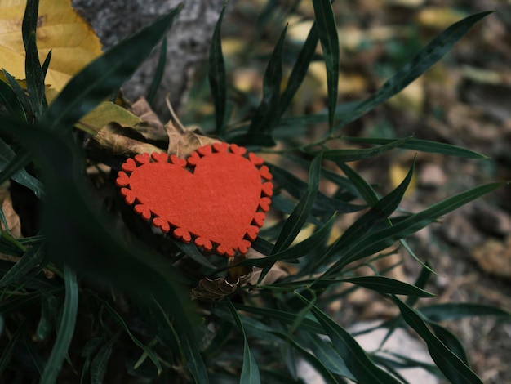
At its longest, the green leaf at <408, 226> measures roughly 9.9 centimeters.
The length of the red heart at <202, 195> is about 7.9 centimeters.
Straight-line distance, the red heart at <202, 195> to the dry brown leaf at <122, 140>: 5.0 centimeters.
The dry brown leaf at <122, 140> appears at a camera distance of 45.7 centimeters.
